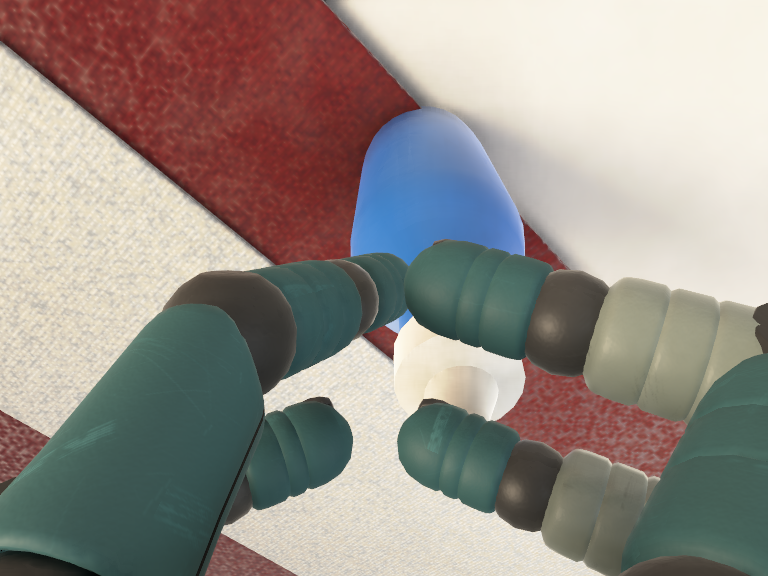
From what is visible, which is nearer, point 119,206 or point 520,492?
point 520,492

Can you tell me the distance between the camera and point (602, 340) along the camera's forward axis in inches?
3.00

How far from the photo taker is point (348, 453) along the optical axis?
0.363 feet

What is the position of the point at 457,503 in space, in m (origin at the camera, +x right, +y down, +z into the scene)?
(0.056, 0.165, 0.436)

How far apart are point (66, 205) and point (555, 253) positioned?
27.2 centimetres

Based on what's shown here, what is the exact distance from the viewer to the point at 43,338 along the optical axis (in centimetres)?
35.3

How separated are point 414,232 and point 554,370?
0.360 feet

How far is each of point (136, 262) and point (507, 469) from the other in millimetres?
280

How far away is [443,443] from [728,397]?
5.3 cm

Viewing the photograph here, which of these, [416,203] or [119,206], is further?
[119,206]

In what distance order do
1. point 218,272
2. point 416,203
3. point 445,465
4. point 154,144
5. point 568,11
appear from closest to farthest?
point 218,272
point 445,465
point 416,203
point 568,11
point 154,144

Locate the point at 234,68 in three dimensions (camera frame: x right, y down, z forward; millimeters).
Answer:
(-72, -105, 273)

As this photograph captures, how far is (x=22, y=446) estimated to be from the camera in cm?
41.1

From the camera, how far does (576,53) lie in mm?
278

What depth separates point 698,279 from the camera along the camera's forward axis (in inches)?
13.65

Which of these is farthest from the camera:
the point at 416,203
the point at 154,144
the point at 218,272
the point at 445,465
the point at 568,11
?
the point at 154,144

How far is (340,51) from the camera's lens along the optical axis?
0.269m

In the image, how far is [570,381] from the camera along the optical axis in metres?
0.378

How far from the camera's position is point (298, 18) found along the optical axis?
0.262 metres

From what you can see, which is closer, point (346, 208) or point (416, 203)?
point (416, 203)

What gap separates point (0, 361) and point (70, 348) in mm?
49

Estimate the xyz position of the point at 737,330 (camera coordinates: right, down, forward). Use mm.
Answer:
(44, 5, 71)

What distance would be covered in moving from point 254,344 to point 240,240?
0.254 meters
